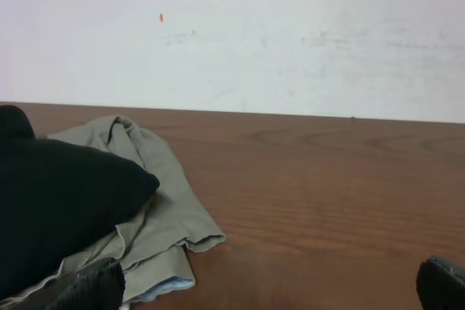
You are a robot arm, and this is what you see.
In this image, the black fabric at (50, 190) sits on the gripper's left.
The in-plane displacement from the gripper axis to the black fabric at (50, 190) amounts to 16.9cm to the left and 5.3cm down.
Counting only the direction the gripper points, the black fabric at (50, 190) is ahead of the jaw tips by 13.4cm.
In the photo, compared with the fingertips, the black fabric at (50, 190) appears higher.
